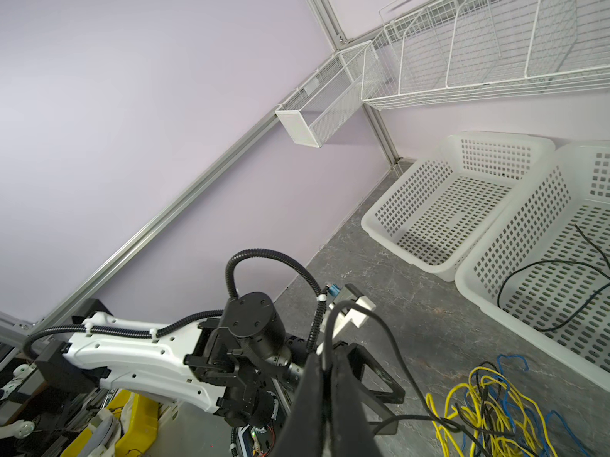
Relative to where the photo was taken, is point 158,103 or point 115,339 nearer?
point 115,339

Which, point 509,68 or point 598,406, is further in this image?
point 509,68

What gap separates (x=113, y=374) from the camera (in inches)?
16.98

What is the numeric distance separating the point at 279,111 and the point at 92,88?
15.35 inches

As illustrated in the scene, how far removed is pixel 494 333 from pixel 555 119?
16.05 inches

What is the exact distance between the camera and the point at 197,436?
2.236ft

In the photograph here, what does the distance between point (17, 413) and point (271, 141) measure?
1332 millimetres

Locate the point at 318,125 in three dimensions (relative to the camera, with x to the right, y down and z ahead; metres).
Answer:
(0.036, -0.236, 0.621)

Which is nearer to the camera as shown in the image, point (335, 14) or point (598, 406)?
point (598, 406)

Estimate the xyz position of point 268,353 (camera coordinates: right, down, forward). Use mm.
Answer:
(-43, 143, 330)

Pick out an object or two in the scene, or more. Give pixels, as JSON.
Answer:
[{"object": "black cable", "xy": [333, 316]}]

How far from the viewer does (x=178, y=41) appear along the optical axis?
0.598 m

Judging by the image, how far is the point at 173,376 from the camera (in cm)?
39.6

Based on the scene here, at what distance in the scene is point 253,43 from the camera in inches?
26.00

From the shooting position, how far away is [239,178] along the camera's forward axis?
73.7 cm

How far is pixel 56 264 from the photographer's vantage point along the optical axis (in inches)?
24.46

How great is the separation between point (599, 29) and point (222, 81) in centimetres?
71.5

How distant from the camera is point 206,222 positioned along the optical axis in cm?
73.2
